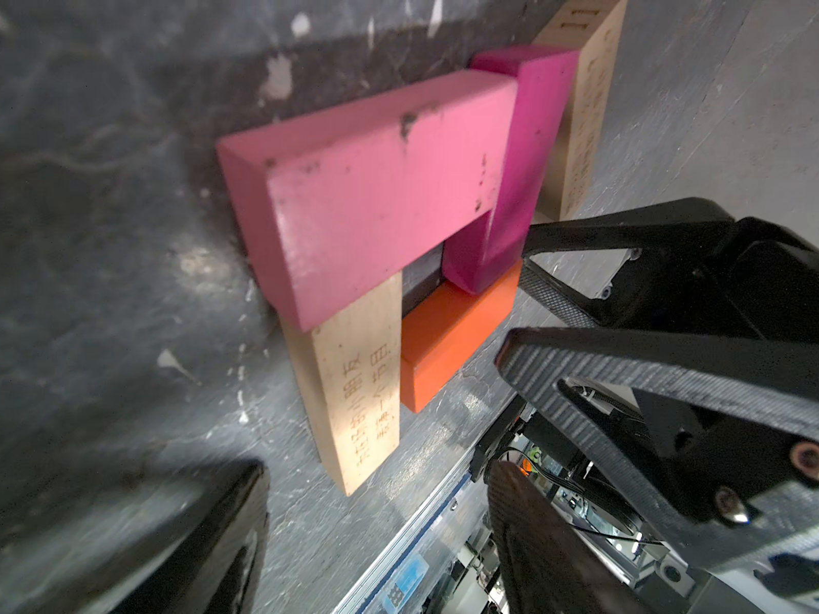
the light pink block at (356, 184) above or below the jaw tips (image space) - above
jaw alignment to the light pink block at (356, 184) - left by 0 inches; up by 3 inches
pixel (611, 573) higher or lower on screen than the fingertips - lower
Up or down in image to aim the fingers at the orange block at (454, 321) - up
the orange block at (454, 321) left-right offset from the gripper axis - right by 1 inch
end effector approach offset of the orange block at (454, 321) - 1 inch
